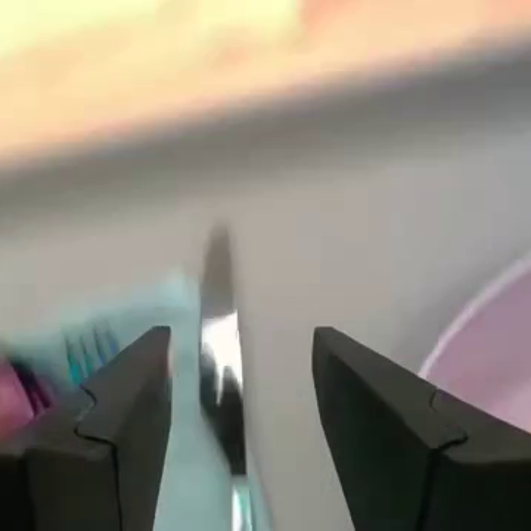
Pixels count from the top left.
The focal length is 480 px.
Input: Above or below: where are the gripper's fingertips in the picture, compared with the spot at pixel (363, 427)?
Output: above
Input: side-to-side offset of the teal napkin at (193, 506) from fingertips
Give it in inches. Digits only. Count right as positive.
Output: -0.6
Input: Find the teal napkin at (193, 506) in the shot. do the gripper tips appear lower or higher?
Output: higher
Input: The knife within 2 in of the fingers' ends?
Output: no
